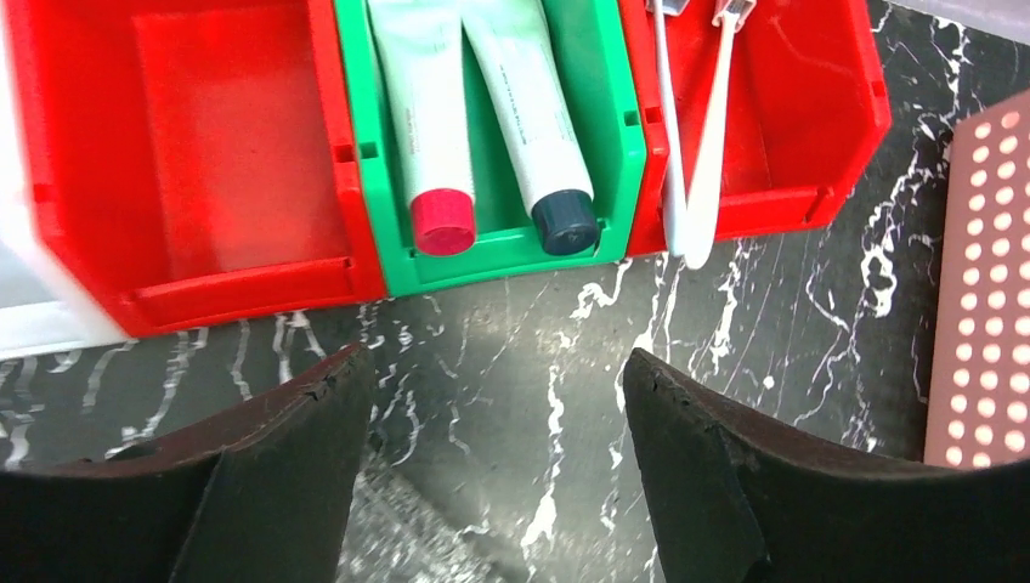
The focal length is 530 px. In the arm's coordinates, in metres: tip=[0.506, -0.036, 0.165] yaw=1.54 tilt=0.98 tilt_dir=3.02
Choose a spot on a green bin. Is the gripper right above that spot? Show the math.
Green bin: pixel (379, 182)
Where the gripper would land: (469, 354)
Offset right in the picture ≈ -0.041 m
Offset up in the picture ≈ 0.070 m
Picture right, in the arm's axes = (cos(yaw), sin(yaw)) = (cos(1.54), sin(1.54)) = (0.031, 1.000)
Picture up, in the arm's axes = (-sin(yaw), cos(yaw)) = (-1.000, 0.031)
Move = offset right × picture right + offset up × picture up = -0.041 × (0.031, 1.000) + 0.070 × (-1.000, 0.031) = (-0.071, -0.039) m
Target = tip + move = (0.506, -0.036) + (-0.071, -0.039) = (0.435, -0.075) m
Length of the move = √((-0.071)² + (-0.039)²) = 0.081 m
Lined up (within 0.02 m)? 0.081 ≥ 0.02, so no
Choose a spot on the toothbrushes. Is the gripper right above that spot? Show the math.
Toothbrushes: pixel (708, 132)
Where the gripper would land: (469, 354)
Offset right in the picture ≈ 0.119 m
Offset up in the picture ≈ 0.113 m
Picture right, in the arm's axes = (cos(yaw), sin(yaw)) = (cos(1.54), sin(1.54)) = (0.031, 1.000)
Picture up, in the arm's axes = (-sin(yaw), cos(yaw)) = (-1.000, 0.031)
Move = offset right × picture right + offset up × picture up = 0.119 × (0.031, 1.000) + 0.113 × (-1.000, 0.031) = (-0.109, 0.123) m
Target = tip + move = (0.506, -0.036) + (-0.109, 0.123) = (0.397, 0.087) m
Length of the move = √((-0.109)² + 0.123²) = 0.164 m
Lined up (within 0.02 m)? 0.164 ≥ 0.02, so no
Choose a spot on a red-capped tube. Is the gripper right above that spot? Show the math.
Red-capped tube: pixel (425, 109)
Where the gripper would land: (469, 354)
Offset right in the picture ≈ -0.024 m
Offset up in the picture ≈ 0.114 m
Picture right, in the arm's axes = (cos(yaw), sin(yaw)) = (cos(1.54), sin(1.54)) = (0.031, 1.000)
Picture up, in the arm's axes = (-sin(yaw), cos(yaw)) = (-1.000, 0.031)
Move = offset right × picture right + offset up × picture up = -0.024 × (0.031, 1.000) + 0.114 × (-1.000, 0.031) = (-0.115, -0.020) m
Target = tip + move = (0.506, -0.036) + (-0.115, -0.020) = (0.391, -0.056) m
Length of the move = √((-0.115)² + (-0.020)²) = 0.117 m
Lined up (within 0.02 m)? 0.117 ≥ 0.02, so no
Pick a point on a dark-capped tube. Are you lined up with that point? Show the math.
Dark-capped tube: pixel (524, 109)
Where the gripper would land: (469, 354)
Offset right in the picture ≈ 0.021 m
Offset up in the picture ≈ 0.115 m
Picture right, in the arm's axes = (cos(yaw), sin(yaw)) = (cos(1.54), sin(1.54)) = (0.031, 1.000)
Picture up, in the arm's axes = (-sin(yaw), cos(yaw)) = (-1.000, 0.031)
Move = offset right × picture right + offset up × picture up = 0.021 × (0.031, 1.000) + 0.115 × (-1.000, 0.031) = (-0.114, 0.025) m
Target = tip + move = (0.506, -0.036) + (-0.114, 0.025) = (0.392, -0.011) m
Length of the move = √((-0.114)² + 0.025²) = 0.117 m
Lined up (within 0.02 m)? 0.117 ≥ 0.02, so no
